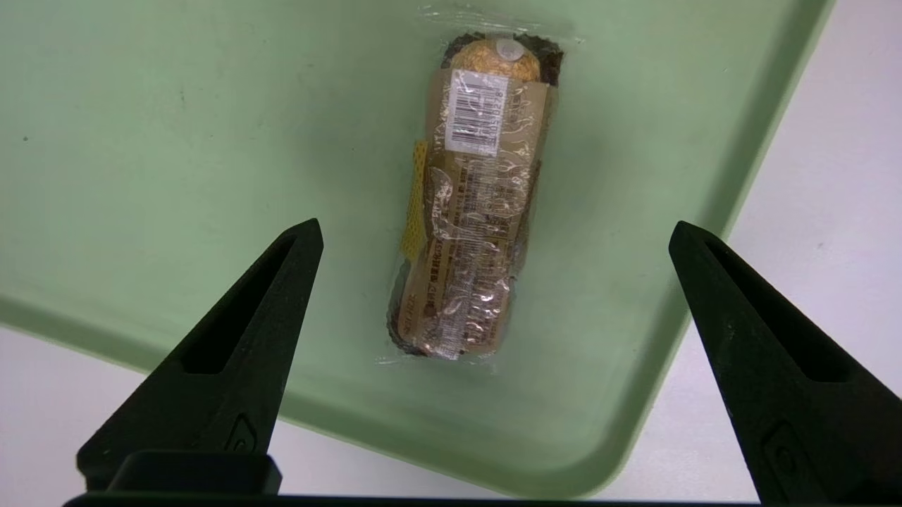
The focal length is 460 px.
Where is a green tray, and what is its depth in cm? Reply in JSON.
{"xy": [141, 141], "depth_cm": 19.6}
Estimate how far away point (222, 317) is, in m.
0.083
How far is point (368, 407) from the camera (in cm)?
21.2
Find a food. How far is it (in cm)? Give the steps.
Pixel: (468, 212)
Endpoints: (440, 357), (502, 34)
Size in the image = √((502 - 440)² + (357 - 34)²) = 329 px
Physical size ≈ 11.4 cm
Depth = focal length × physical size / size in the image = 460 × 11.4 / 329 = 15.9 cm
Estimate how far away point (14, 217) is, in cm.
21.1
